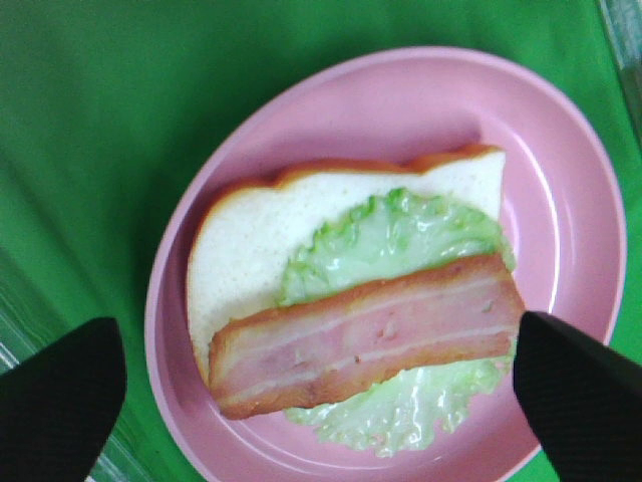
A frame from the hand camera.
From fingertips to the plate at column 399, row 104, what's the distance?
approx. 4.5 in
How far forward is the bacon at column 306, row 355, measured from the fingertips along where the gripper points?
approx. 2.4 in
